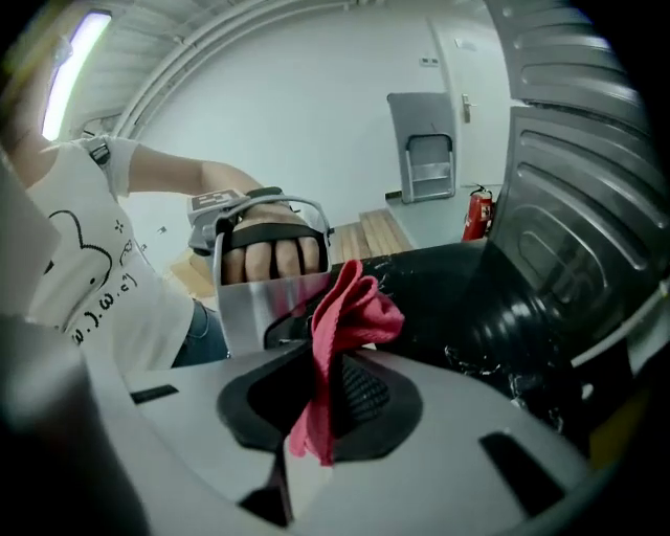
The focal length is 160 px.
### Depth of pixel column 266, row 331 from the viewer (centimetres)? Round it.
Around 10 centimetres.

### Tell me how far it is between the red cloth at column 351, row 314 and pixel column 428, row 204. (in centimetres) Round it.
About 185 centimetres apart.

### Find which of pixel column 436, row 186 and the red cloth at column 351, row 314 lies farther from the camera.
Pixel column 436, row 186 is the farther one.

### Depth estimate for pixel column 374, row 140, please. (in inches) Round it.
I'd say 51 inches.

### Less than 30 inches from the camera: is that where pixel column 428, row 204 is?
No

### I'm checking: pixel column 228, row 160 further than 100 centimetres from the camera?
Yes

